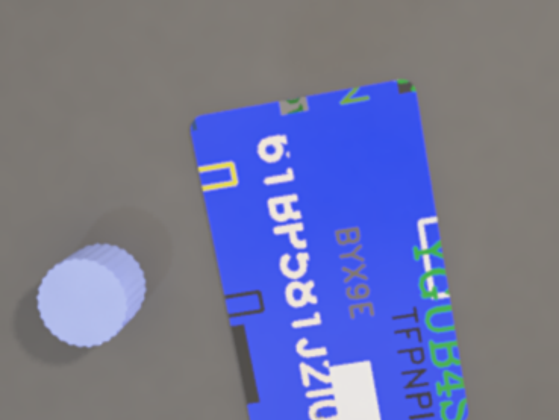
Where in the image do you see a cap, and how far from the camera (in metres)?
(91,294), 0.194 metres

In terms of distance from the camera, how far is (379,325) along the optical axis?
0.664 ft

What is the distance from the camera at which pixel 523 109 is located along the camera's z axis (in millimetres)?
190

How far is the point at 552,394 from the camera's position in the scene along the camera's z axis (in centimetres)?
20.1

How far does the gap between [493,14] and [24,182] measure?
119 millimetres

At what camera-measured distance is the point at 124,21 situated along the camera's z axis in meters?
0.197

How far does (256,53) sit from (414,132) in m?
0.041

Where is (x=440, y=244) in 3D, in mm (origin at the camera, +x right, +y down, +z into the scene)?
(38, 8, 197)

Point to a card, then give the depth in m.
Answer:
[332, 266], 0.201 m

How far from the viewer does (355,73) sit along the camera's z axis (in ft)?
0.632

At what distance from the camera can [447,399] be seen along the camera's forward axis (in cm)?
20.4

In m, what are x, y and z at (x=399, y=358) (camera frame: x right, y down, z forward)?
(0.029, 0.036, 0.203)

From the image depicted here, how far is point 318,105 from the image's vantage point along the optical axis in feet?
0.638

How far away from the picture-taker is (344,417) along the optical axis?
20.8cm
